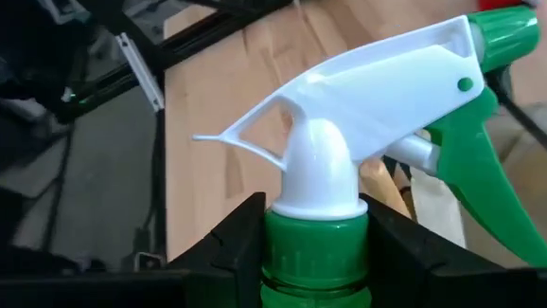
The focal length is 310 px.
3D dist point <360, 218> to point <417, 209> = 15 centimeters
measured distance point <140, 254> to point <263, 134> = 23 centimeters
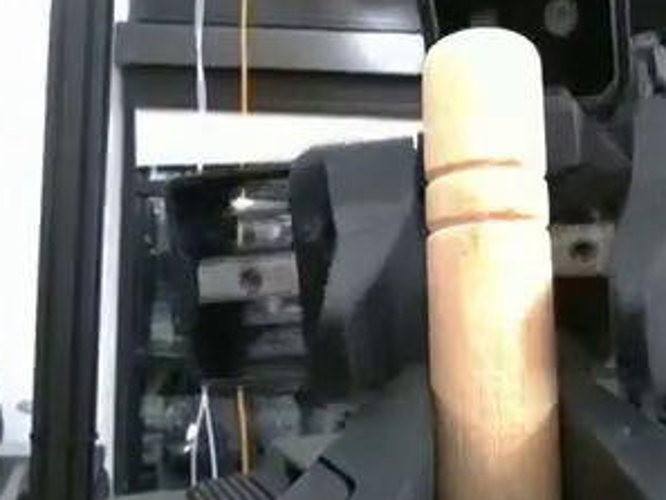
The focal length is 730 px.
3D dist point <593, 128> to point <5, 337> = 345 centimeters
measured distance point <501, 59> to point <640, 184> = 5 centimeters
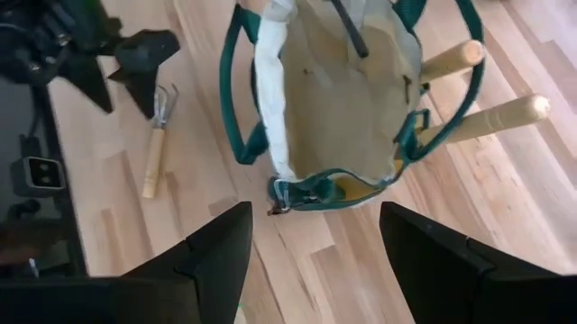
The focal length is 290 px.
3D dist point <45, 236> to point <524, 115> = 55 centimeters
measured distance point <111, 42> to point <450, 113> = 38 centimeters
